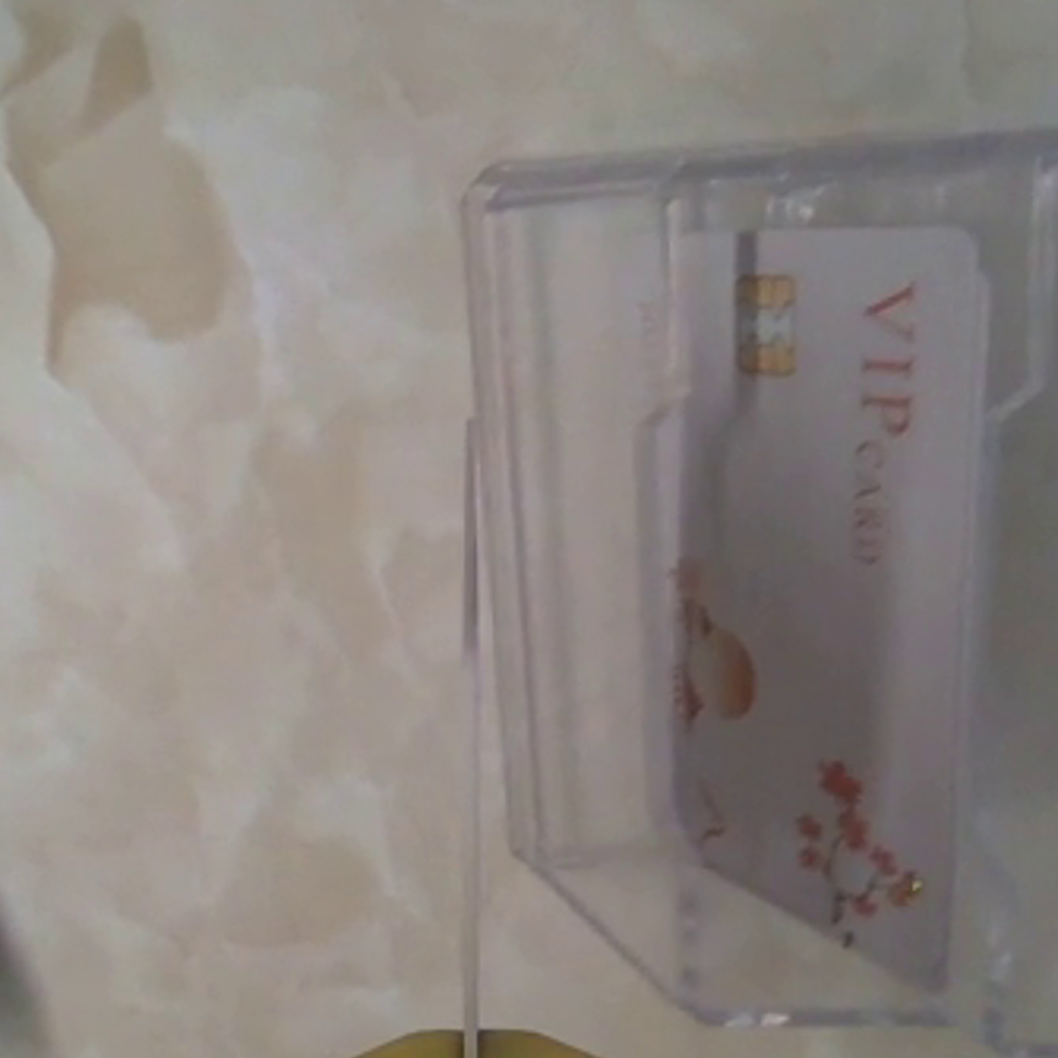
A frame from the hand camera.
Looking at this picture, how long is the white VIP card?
About 3.4 in

